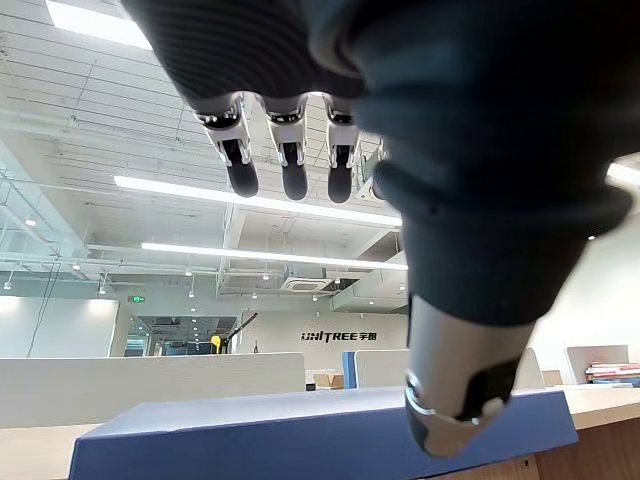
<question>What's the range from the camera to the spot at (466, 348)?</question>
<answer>I'd say 5.1 cm.</answer>
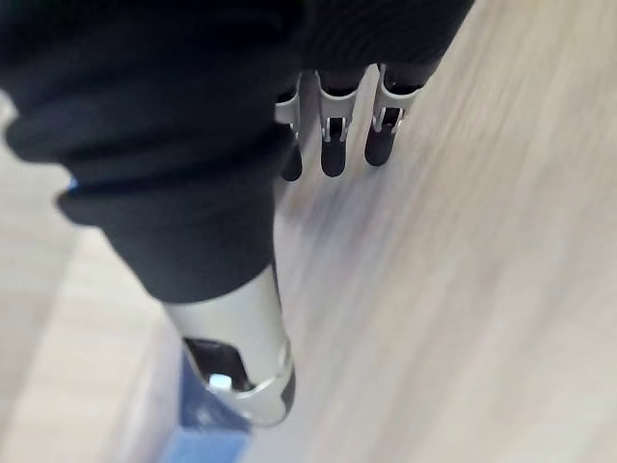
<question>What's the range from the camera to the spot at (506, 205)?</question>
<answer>I'd say 9.9 cm.</answer>
